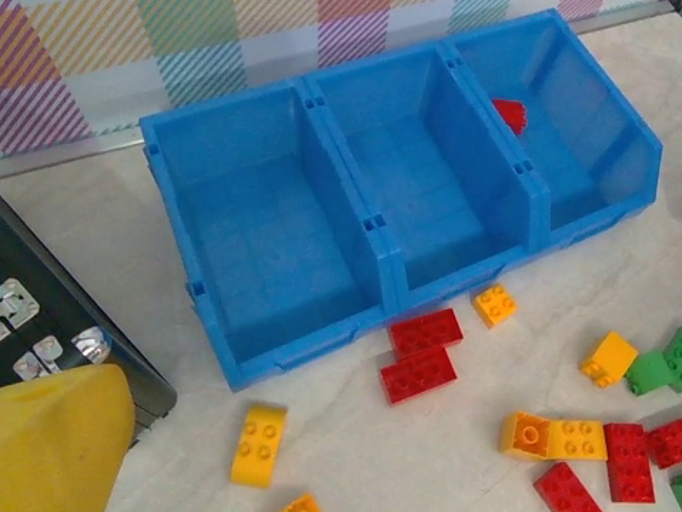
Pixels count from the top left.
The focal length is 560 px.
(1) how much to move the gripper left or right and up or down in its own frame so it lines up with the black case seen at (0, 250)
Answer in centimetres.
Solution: left 23.0 centimetres / down 10.1 centimetres
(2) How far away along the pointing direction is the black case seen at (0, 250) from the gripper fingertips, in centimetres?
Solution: 19.8 centimetres
